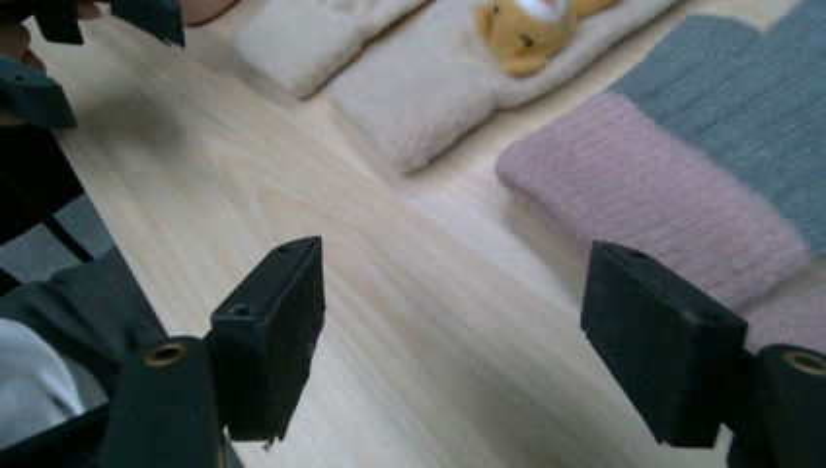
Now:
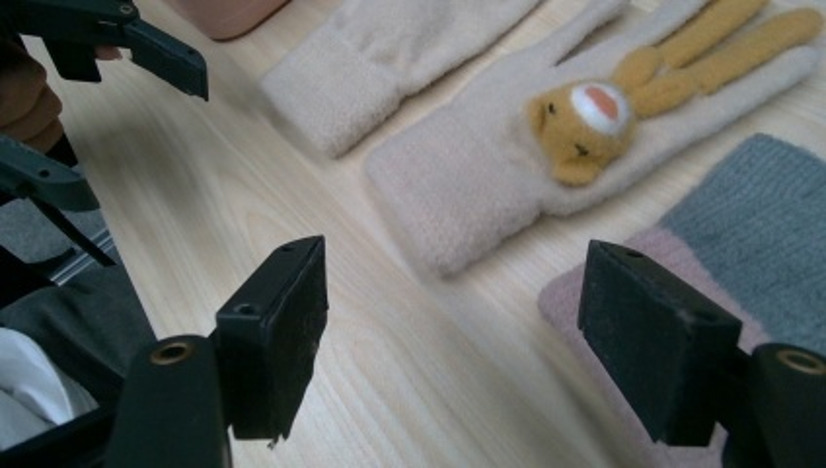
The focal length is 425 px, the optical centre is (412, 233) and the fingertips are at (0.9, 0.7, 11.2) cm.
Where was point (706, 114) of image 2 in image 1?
[640, 3]
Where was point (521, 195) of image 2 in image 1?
[474, 88]
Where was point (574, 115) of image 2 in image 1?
[516, 8]
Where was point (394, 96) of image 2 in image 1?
[355, 36]
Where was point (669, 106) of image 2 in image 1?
[605, 3]
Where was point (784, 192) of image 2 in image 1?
[717, 52]
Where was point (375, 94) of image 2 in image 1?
[337, 35]
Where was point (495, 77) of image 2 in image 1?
[447, 5]
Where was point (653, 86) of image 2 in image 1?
out of view
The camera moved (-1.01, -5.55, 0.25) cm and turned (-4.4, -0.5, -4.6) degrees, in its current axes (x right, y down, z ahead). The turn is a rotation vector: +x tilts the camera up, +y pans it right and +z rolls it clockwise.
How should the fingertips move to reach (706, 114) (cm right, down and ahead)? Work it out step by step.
In image 1: (640, 3)
Lens distortion: small
Without the rotation = (640, 3) rotated by (4.4, 0.5, 4.6) degrees = (675, -22)
Parallax in y = -22 − 114 = -136 px
Pixels from centre = -22 − 233 = -255 px
Depth = (focal length × move down − pixels from centre × move ahead) ÷ parallax = (425 × (-5.55) − (-255) × 0.25) ÷ (-136) = (-2358.75 − (-63.75)) ÷ (-136) = -2295 ÷ (-136) = 16.9 cm
Right of the camera = (x − centre x) × depth ÷ focal length = (706 − 412) × 16.9 ÷ 425 = 11.7 cm
Down from the camera = (y − centre y) × depth ÷ focal length = (114 − 233) × 16.9 ÷ 425 = -4.7 cm
Offset = (right, down, depth) − fingertips = (11.7, -4.7, 16.9) − (0.9, 0.7, 11.2) = (10.8, -5.4, 5.7) cm
Would closing now pinch that exact spot? no
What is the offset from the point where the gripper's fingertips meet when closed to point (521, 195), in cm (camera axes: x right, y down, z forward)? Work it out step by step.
In image 1: (474, 88)
Lens distortion: small
Without the rotation = (474, 88) rotated by (4.4, 0.5, 4.6) degrees = (493, 56)
Parallax in y = 56 − 195 = -139 px
Pixels from centre = 56 − 233 = -177 px
Depth = (focal length × move down − pixels from centre × move ahead) ÷ parallax = (425 × (-5.55) − (-177) × 0.25) ÷ (-139) = (-2358.75 − (-44.25)) ÷ (-139) = -2314.5 ÷ (-139) = 16.7 cm
Right of the camera = (x − centre x) × depth ÷ focal length = (521 − 412) × 16.7 ÷ 425 = 4.3 cm
Down from the camera = (y − centre y) × depth ÷ focal length = (195 − 233) × 16.7 ÷ 425 = -1.5 cm
Offset = (right, down, depth) − fingertips = (4.3, -1.5, 16.7) − (0.9, 0.7, 11.2) = (3.4, -2.2, 5.5) cm
Would closing now pinch that exact spot? no
